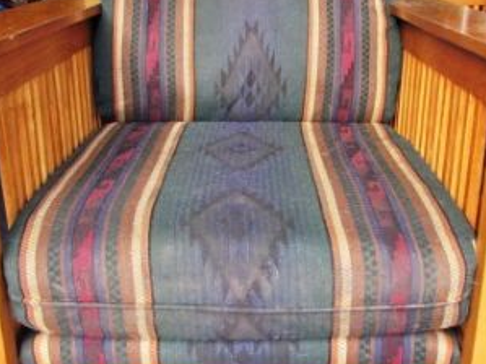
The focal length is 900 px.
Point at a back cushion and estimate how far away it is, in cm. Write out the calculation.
Location: (249, 17)
Endpoints: (99, 23), (389, 17)
Size in pixels = √((389 - 99)² + (23 - 17)²) = 290 px
True size ≈ 46.9 cm
Distance from the camera = focal length × true size / size in pixels = 900 × 46.9 / 290 = 145.6 cm
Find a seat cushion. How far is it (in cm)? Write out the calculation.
Location: (243, 252)
Endpoints: (5, 255), (473, 252)
Size in pixels = √((473 - 5)² + (255 - 252)²) = 468 px
True size ≈ 56.4 cm
Distance from the camera = focal length × true size / size in pixels = 900 × 56.4 / 468 = 108.5 cm
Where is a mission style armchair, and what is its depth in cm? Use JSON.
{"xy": [236, 189], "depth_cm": 116.3}
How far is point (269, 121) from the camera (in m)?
1.48
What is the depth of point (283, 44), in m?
1.45
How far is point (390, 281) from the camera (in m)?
1.05
